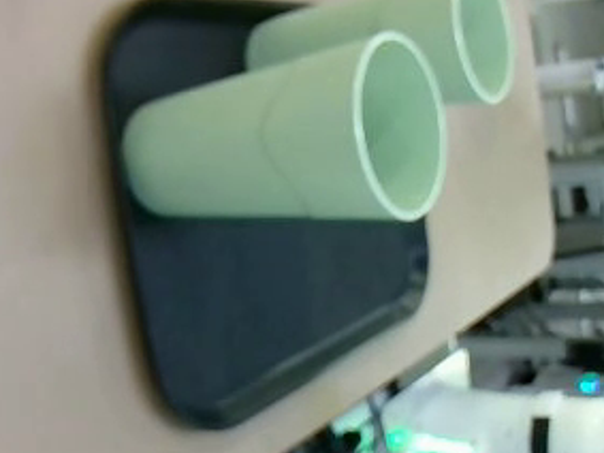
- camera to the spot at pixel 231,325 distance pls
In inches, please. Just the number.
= 19.1
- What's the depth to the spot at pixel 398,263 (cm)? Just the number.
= 65.7
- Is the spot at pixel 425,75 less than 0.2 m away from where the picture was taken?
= nope
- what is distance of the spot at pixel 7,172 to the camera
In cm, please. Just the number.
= 36.2
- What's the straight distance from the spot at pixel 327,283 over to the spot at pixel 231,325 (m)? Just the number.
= 0.110
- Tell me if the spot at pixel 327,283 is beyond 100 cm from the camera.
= nope
